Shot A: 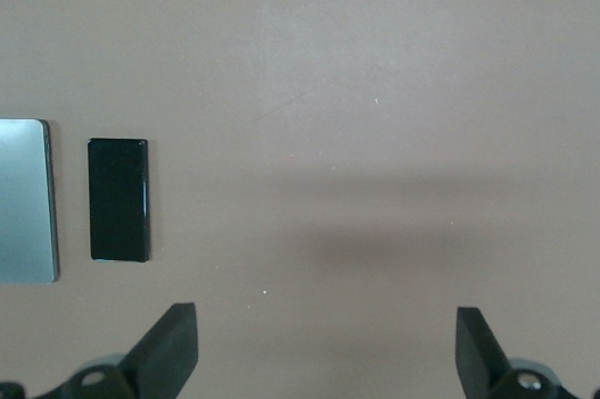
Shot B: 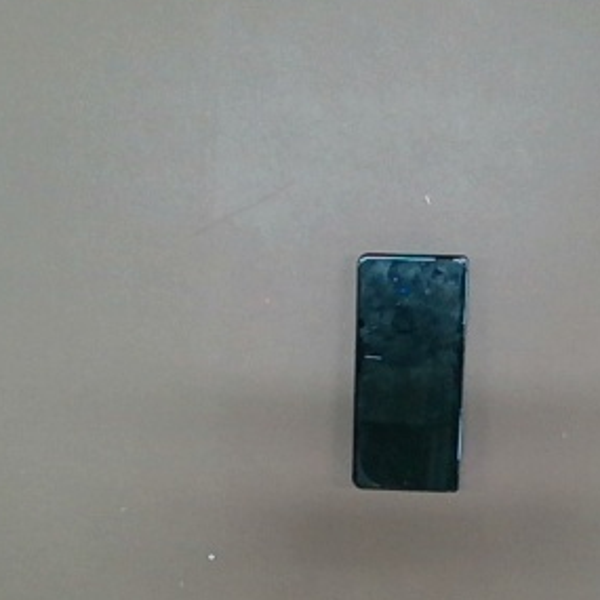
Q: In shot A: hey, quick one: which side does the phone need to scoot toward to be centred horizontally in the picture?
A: right
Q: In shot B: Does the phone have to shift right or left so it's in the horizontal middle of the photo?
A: left
